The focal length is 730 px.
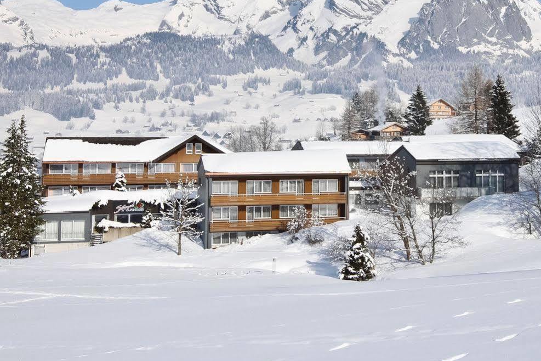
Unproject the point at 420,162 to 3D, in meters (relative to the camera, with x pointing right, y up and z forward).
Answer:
(12.80, 1.51, 61.45)

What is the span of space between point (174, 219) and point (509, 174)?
27995 millimetres

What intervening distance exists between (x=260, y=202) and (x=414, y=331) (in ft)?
155

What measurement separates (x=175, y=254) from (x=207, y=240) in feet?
23.6

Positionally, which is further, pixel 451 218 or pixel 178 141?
pixel 178 141

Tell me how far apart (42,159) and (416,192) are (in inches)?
1622

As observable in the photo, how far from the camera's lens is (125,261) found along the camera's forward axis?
50.0 meters

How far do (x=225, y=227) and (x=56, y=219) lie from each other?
17457 mm

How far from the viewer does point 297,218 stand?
56992mm

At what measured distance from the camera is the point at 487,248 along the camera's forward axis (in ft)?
131

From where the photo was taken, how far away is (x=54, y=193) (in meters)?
81.5

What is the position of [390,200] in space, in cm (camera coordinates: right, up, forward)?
(722, -123, 4371)

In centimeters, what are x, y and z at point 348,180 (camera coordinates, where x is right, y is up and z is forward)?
(658, 0, 6115)

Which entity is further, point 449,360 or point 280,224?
point 280,224

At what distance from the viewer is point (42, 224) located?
6394 centimetres

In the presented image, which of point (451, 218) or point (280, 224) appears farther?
point (280, 224)

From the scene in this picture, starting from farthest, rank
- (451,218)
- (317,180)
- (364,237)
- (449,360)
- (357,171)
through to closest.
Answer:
1. (357,171)
2. (317,180)
3. (451,218)
4. (364,237)
5. (449,360)

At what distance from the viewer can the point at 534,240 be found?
117 feet

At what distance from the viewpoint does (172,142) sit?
81.9 meters

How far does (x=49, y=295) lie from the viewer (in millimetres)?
25268

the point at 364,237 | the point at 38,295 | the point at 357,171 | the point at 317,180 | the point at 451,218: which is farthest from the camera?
the point at 357,171

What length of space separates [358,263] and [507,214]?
19.0 m

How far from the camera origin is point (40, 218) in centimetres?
5974
